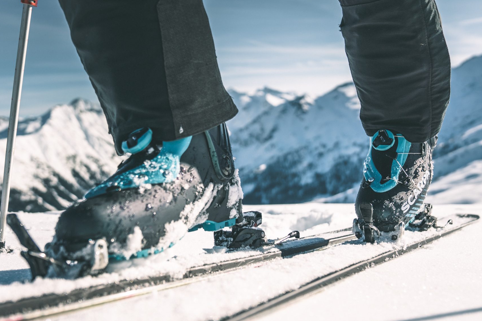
As the crow flies, the ski boot @ (151, 202) to the binding lever @ (242, 233) is 21.9 centimeters.
Between the binding lever @ (242, 233) and the ski boot @ (151, 202), the more distant from the lens is the binding lever.
